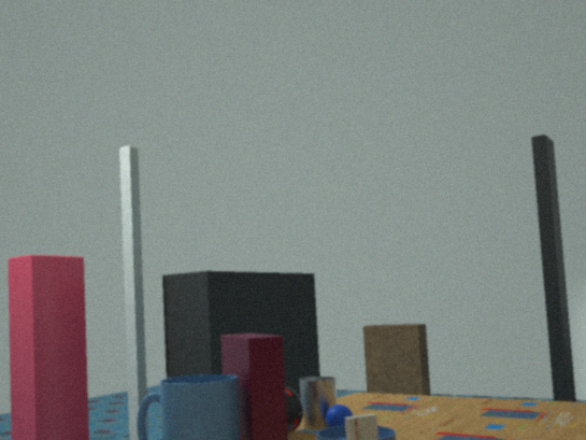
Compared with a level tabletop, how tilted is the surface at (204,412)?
90°
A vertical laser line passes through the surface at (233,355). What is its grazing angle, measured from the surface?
0°
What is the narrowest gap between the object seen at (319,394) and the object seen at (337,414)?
6 millimeters
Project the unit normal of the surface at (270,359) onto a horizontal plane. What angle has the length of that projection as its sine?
90°
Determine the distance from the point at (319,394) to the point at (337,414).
47 millimeters
